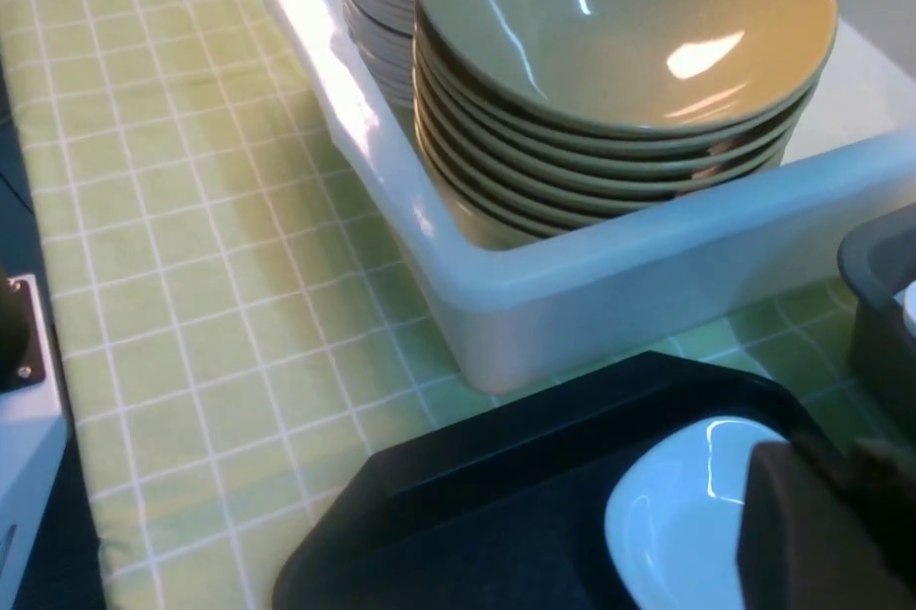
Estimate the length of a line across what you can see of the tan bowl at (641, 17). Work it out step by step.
Actual span ≈ 21.4 cm
Edge pixels: (429, 17), (836, 17)
Span in the image = 836 - 429 = 407 px
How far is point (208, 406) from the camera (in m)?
0.509
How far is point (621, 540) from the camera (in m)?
0.458
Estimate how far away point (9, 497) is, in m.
0.498
